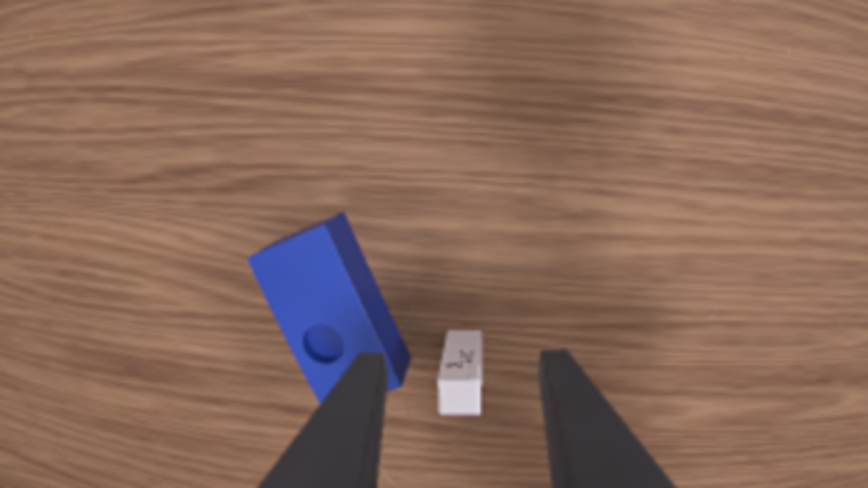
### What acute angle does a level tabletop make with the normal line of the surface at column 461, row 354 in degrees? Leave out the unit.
0

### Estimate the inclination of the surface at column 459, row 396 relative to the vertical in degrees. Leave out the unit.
89

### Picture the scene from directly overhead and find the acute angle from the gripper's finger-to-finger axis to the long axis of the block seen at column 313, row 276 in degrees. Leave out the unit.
68

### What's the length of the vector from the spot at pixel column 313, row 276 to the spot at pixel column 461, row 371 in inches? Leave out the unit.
3

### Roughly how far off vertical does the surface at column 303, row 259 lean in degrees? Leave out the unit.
90

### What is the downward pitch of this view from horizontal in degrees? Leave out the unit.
76

